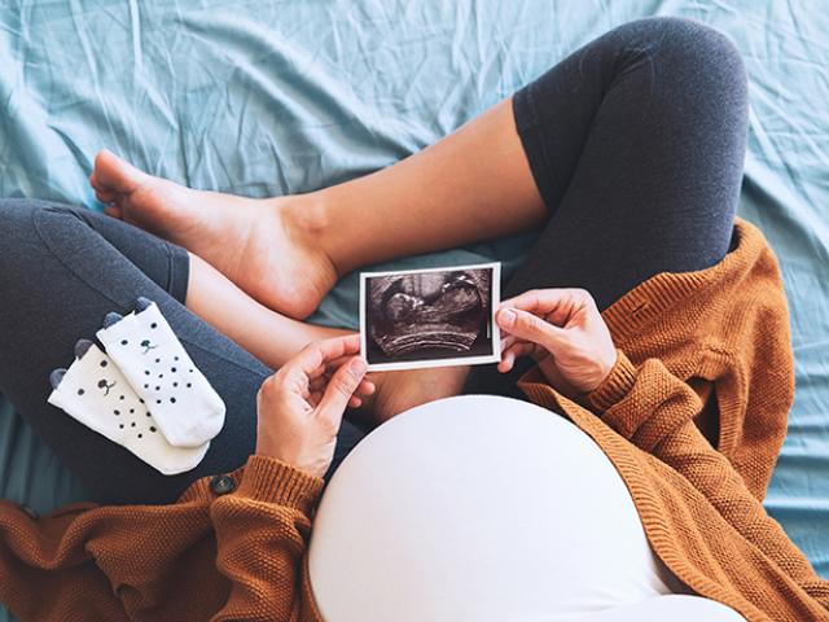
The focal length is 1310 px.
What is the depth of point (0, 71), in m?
1.17
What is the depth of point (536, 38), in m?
1.26
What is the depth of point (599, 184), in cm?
105.4
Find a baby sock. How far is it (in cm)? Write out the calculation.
Position in the image: (117, 410)
Opposite edges: (56, 369), (189, 469)
Span in the image = √((189 - 56)² + (469 - 369)²) = 166 px
Real span ≈ 12.4 cm
Distance from the camera = focal length · real span / span in the image = 1310 · 12.4 / 166 = 97.9 cm
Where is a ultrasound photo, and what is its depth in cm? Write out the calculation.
Position in the image: (430, 316)
Opposite edges: (360, 325), (496, 306)
Span in the image = √((496 - 360)² + (325 - 306)²) = 137 px
Real span ≈ 10.3 cm
Distance from the camera = focal length · real span / span in the image = 1310 · 10.3 / 137 = 98.5 cm
